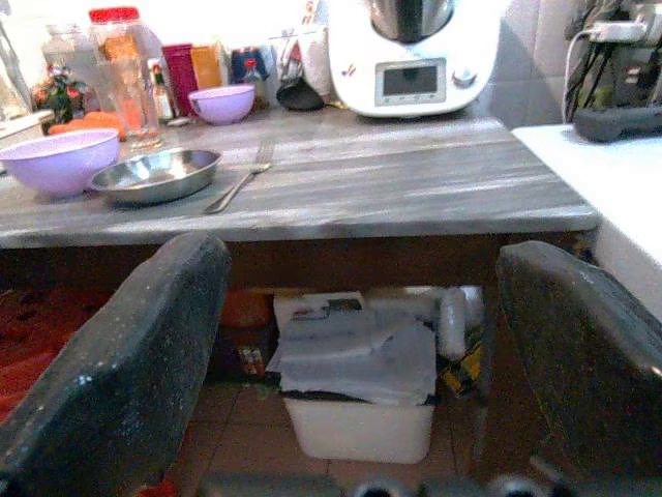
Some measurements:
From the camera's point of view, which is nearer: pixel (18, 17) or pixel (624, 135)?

pixel (624, 135)

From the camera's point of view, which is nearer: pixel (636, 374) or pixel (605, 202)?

pixel (636, 374)

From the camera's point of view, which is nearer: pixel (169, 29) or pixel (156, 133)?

pixel (156, 133)

